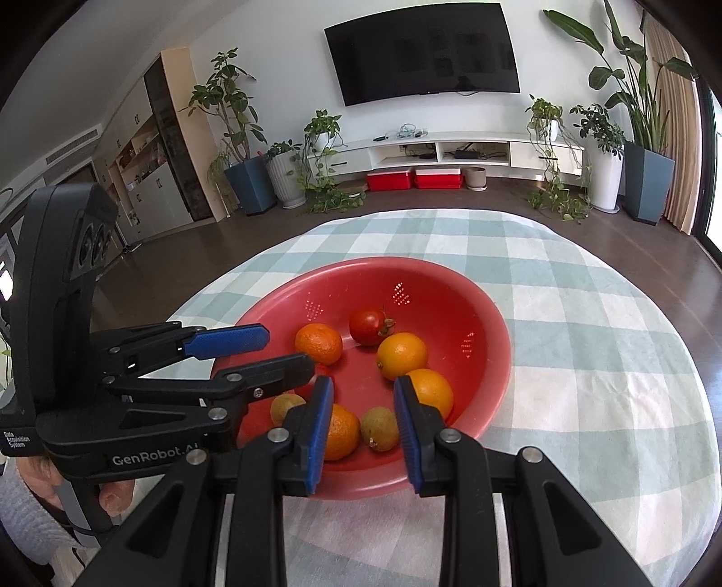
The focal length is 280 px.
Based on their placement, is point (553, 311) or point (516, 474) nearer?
point (516, 474)

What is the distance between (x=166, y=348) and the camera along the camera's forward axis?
0.134 m

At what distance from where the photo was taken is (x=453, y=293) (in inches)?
7.67

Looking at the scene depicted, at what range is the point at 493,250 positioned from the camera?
31.3 cm

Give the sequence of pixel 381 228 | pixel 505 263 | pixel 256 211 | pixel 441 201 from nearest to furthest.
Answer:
pixel 505 263
pixel 381 228
pixel 441 201
pixel 256 211

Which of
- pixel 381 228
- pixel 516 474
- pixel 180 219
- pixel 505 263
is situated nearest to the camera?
pixel 516 474

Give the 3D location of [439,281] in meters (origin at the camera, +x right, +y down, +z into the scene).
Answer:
(0.059, -0.025, 0.205)

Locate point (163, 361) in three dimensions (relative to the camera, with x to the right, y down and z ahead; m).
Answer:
(-0.119, 0.028, 0.132)

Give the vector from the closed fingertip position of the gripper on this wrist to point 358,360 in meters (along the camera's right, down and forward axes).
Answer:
(-0.005, 0.002, 0.101)

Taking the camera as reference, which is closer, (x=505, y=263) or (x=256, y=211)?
(x=505, y=263)

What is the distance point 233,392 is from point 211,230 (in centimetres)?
302.6

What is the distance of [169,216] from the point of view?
2.940 m

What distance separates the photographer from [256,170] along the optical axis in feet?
6.874

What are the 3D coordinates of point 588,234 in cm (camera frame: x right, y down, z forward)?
(125.2, -44.3, 111.0)

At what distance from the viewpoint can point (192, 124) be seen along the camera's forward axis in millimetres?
1986

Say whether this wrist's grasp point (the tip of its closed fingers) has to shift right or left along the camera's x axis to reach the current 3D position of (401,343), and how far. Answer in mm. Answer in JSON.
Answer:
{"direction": "right", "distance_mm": 26}

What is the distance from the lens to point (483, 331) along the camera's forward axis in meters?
0.158

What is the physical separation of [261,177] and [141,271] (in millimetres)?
1817

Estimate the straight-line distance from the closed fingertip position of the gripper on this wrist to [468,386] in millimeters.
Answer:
67

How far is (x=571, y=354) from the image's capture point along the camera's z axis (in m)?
0.179

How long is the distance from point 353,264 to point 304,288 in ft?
0.157

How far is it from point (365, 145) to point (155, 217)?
3.364 m

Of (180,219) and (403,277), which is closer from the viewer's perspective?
(403,277)

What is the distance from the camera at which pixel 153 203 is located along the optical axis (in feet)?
9.412

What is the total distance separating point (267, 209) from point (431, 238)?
2.440m

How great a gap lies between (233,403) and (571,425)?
20.4 cm

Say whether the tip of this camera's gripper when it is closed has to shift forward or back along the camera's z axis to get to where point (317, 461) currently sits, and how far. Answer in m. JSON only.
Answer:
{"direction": "back", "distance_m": 0.053}
